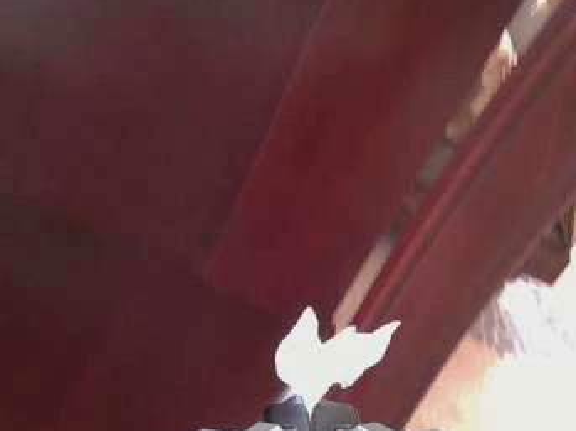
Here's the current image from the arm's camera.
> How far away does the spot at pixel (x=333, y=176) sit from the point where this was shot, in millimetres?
795
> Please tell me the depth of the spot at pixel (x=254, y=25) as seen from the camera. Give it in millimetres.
728
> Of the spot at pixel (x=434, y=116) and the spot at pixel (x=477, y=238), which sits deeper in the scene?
spot at pixel (x=434, y=116)
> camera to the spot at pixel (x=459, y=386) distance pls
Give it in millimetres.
1139
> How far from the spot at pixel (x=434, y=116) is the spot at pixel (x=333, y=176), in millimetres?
135
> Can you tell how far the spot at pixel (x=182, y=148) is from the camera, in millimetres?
799
